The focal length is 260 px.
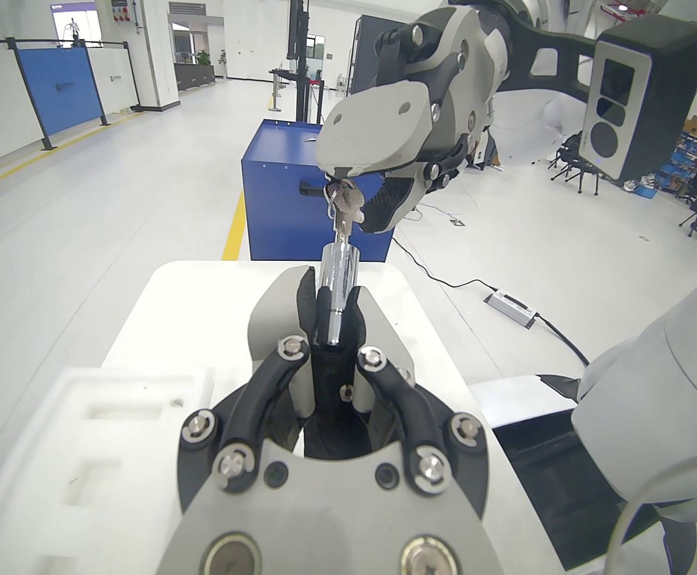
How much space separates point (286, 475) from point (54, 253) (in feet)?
7.19

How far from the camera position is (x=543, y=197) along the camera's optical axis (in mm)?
3416

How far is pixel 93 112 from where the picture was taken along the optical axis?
3.47 meters

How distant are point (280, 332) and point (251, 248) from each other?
0.67 m

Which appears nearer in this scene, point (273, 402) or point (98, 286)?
point (273, 402)

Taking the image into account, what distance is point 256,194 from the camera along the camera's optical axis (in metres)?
0.63

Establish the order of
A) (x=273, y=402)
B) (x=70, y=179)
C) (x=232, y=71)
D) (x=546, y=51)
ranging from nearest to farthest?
(x=273, y=402) → (x=546, y=51) → (x=70, y=179) → (x=232, y=71)

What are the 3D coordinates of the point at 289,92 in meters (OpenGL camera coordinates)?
(-1.088, 4.923, -6.244)

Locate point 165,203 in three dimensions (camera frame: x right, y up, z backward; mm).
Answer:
(-1372, 725, -2074)

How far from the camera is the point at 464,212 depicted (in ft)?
8.97

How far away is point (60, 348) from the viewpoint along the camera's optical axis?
3.343 ft

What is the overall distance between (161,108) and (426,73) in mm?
6666

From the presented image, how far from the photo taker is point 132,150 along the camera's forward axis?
2.96m

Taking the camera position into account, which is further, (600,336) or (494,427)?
(600,336)

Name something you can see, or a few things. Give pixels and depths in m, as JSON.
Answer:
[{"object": "white foam tray", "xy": [81, 413], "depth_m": 0.312}]

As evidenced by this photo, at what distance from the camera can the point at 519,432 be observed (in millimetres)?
657

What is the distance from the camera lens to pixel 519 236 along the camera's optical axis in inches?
96.22

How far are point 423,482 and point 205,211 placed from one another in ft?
7.69
